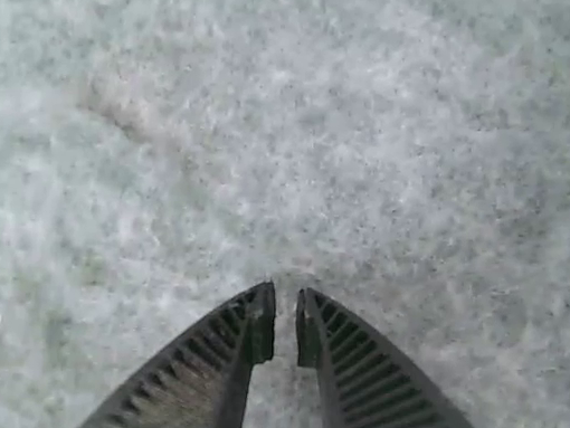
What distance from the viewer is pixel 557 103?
137mm

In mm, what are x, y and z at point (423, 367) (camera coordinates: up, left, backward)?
(-40, -36, -129)

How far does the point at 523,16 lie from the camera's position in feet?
0.457

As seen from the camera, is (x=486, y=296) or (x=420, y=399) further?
(x=486, y=296)

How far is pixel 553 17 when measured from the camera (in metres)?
0.139

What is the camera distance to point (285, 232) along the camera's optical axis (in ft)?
0.437

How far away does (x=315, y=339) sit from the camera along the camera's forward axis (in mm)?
112

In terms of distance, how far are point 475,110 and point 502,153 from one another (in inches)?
0.56

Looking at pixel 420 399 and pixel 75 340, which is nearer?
pixel 420 399

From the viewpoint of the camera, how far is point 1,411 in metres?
0.128

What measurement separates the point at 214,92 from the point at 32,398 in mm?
89

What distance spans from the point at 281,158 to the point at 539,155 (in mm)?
71

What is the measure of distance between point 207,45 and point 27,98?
0.048m

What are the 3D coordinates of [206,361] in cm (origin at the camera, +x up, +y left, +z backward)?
(-2.9, 1.6, -10.1)

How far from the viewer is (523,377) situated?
12.8cm

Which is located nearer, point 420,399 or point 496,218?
point 420,399

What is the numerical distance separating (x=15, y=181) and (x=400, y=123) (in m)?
0.101

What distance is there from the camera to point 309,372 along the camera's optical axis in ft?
0.422

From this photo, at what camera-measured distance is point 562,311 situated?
0.130m

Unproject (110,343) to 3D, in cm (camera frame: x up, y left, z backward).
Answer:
(-3.2, 4.3, -12.9)

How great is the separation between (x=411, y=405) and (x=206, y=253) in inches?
2.61
